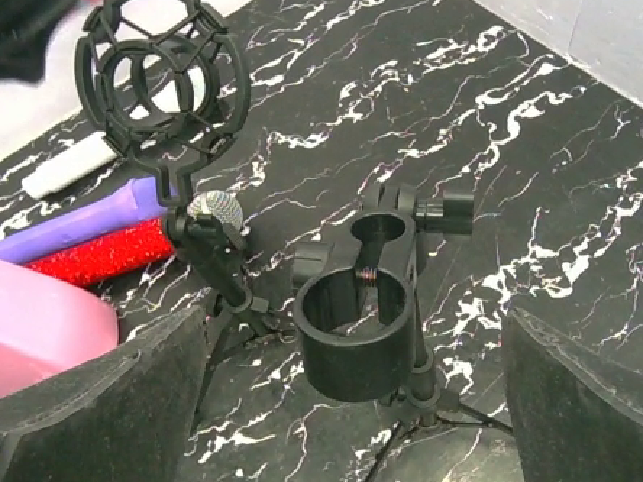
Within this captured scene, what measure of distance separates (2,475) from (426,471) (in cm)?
40.6

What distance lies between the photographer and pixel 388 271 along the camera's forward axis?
145 mm

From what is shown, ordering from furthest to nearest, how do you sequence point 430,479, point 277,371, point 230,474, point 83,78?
point 277,371, point 230,474, point 430,479, point 83,78

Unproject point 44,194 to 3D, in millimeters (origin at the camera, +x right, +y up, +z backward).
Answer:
(-303, 51, -640)

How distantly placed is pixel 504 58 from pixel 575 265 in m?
0.258

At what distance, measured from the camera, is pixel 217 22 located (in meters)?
0.291

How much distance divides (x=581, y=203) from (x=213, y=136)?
356 mm

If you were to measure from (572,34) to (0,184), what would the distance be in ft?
2.131

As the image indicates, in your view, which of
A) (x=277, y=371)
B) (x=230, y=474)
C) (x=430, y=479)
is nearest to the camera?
(x=430, y=479)

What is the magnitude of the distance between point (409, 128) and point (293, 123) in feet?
0.416

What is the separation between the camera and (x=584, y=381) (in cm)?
9.2

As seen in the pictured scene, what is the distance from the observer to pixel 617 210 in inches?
19.59

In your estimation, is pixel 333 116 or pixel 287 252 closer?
pixel 287 252

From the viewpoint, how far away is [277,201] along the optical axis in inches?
22.75

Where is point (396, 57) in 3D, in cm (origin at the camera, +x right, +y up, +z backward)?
(8.5, 20.9, -64.4)

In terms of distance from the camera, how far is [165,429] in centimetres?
12.1

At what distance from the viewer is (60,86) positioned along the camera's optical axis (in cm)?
72.4

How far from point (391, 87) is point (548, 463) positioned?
0.558 meters

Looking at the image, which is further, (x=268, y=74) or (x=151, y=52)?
(x=268, y=74)

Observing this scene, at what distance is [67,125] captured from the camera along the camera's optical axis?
695 millimetres

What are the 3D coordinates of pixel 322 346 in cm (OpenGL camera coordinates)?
(0.0, -2.4, -12.8)

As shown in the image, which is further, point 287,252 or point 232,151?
point 232,151

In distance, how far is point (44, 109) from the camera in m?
0.718
